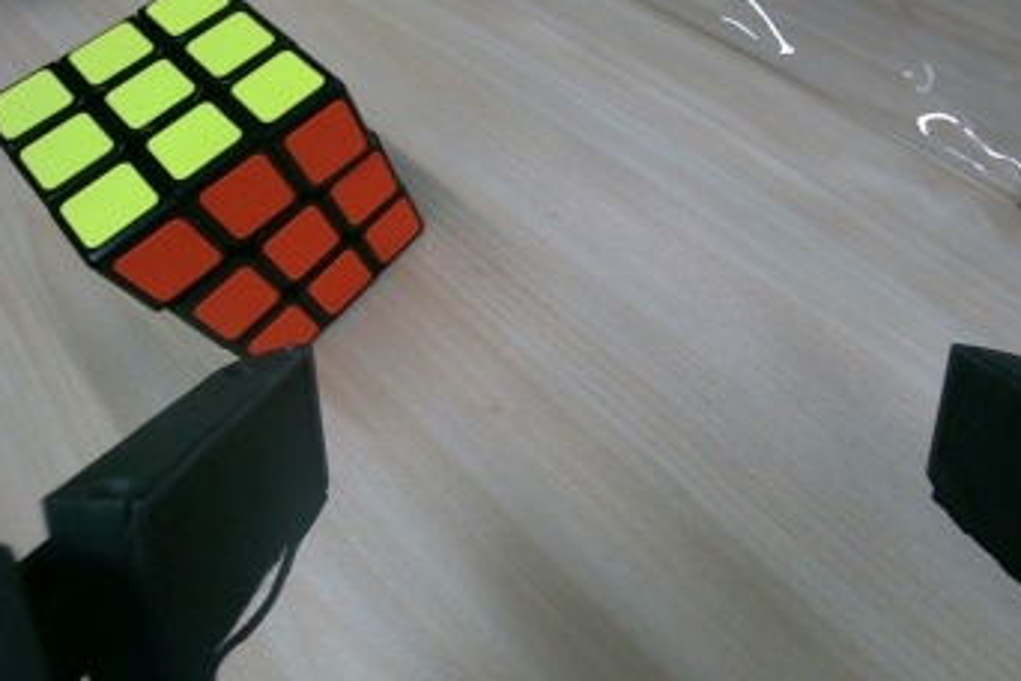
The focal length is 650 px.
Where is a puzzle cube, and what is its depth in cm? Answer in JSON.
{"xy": [186, 135], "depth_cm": 12.1}
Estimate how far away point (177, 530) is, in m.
0.06
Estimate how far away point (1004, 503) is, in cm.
7.8
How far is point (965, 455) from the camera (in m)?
0.08
